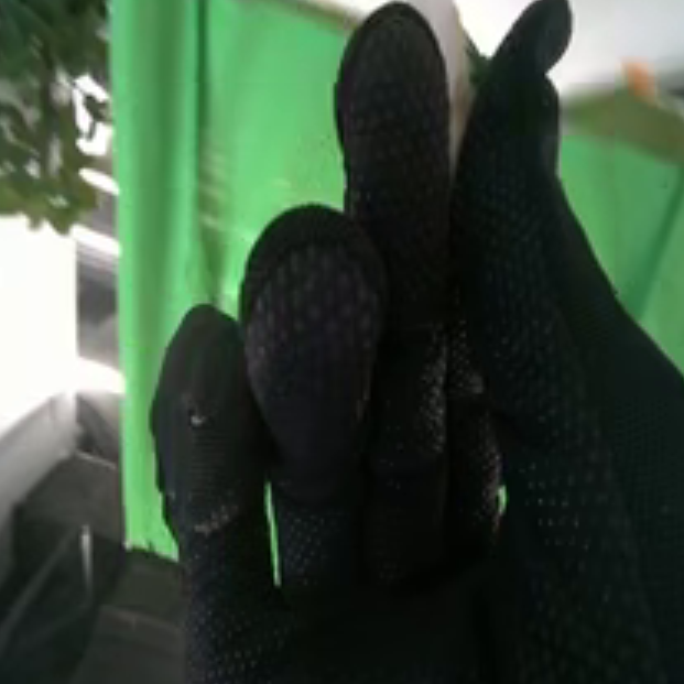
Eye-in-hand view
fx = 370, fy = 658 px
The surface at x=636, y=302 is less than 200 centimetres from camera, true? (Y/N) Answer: Y.
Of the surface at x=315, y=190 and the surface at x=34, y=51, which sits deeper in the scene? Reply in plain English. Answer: The surface at x=34, y=51, I'd say.
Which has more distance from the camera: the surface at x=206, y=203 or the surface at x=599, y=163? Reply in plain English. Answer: It's the surface at x=206, y=203.
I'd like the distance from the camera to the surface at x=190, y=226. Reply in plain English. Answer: 121.9 centimetres or so.
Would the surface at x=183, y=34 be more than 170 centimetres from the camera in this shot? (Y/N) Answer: N.
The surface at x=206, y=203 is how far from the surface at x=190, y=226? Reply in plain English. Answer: It's about 7.3 centimetres.
